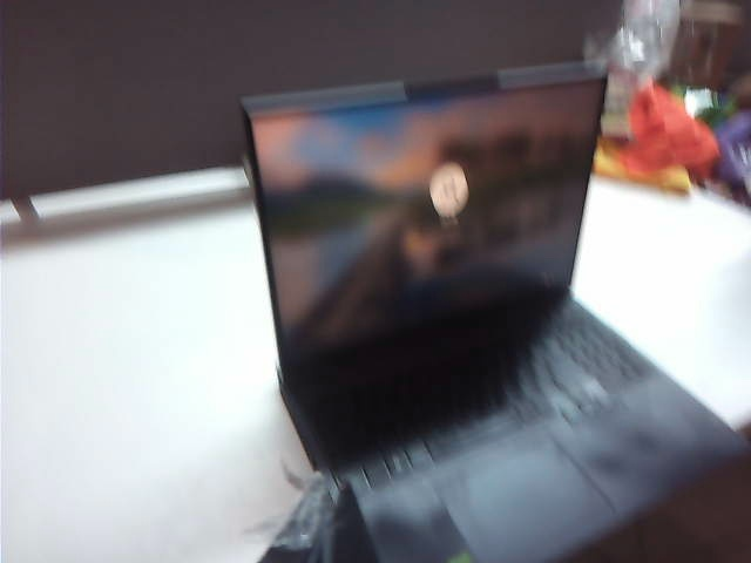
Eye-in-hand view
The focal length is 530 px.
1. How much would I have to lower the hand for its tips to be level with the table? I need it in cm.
Roughly 30.3 centimeters
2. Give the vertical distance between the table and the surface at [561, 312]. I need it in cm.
Roughly 1.6 centimeters
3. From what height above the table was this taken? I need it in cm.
Roughly 38.9 centimeters
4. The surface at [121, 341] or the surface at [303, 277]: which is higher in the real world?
The surface at [303, 277]
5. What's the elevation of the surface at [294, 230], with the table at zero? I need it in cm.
Roughly 16.8 centimeters
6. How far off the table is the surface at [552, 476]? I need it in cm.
Roughly 1.6 centimeters
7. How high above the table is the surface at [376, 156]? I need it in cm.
Roughly 21.9 centimeters
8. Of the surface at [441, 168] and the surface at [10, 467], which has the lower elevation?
The surface at [10, 467]
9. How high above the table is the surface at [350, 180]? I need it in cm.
Roughly 20.2 centimeters
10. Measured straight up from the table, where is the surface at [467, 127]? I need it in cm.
Roughly 23.2 centimeters
